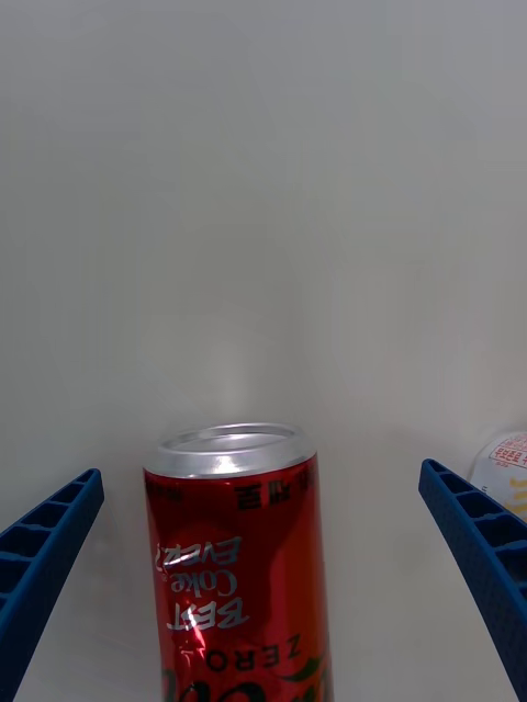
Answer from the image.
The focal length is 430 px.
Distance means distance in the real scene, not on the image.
How far are the spot at [191, 541] and the spot at [270, 547] from each other? A rough figure will do.

2 centimetres

What distance separates the spot at [143, 635] from the red can at [242, 569]?
Options: 2 centimetres | 7 centimetres | 4 centimetres

7 centimetres

Need depth of the red can at [242, 569] from the camera.
Options: 5 centimetres | 11 centimetres | 23 centimetres | 2 centimetres

11 centimetres

nearer the camera? the spot at [270, 547] or the spot at [272, 41]
Options: the spot at [272, 41] | the spot at [270, 547]

the spot at [270, 547]

Has the spot at [74, 284] got more than 10 centimetres of space between it and the camera?
Options: No | Yes

Yes

Given the spot at [191, 541] and the spot at [143, 635], return the one closer to the camera.
Options: the spot at [191, 541] | the spot at [143, 635]

the spot at [191, 541]

Next, the distance between the spot at [171, 171] and the spot at [74, 284]. A rough figure will do.

5 centimetres

How far does the spot at [171, 171] lie from the point of view of this shot?
Options: 10 centimetres | 16 centimetres

16 centimetres

